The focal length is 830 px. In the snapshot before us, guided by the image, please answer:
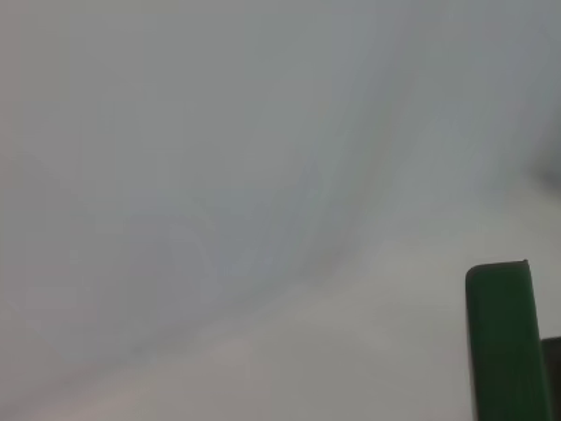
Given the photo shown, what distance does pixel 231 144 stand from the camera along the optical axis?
0.372 m

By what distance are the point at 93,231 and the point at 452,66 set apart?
0.898 ft

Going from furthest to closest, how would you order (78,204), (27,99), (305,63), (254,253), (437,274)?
(437,274) > (254,253) > (305,63) > (78,204) > (27,99)

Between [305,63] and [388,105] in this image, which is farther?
[388,105]

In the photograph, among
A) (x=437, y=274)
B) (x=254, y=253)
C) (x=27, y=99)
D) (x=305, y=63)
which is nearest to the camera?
(x=27, y=99)

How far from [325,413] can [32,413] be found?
0.145m

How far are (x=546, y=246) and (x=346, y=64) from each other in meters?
0.346

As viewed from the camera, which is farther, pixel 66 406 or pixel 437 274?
pixel 437 274

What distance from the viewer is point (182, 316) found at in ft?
1.439

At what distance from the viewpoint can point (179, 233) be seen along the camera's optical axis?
1.255ft

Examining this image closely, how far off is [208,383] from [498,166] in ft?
1.271

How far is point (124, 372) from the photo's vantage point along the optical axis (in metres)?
0.422

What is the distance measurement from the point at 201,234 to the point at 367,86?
0.403ft

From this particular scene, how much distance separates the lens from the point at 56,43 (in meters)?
0.264

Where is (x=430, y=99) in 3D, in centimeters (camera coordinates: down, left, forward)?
(-7.0, -9.5, 51.8)

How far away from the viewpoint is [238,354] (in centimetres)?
45.8

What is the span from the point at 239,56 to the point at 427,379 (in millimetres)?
240

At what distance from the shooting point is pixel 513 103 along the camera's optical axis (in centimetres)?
64.8

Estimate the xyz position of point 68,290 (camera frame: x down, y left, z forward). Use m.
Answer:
(0.032, 0.085, 0.343)

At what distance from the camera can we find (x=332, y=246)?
54.1 centimetres

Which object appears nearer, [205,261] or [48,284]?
[48,284]

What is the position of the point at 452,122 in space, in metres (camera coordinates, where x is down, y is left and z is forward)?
(-0.061, -0.119, 0.570)

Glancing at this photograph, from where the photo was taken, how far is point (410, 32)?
0.442 m
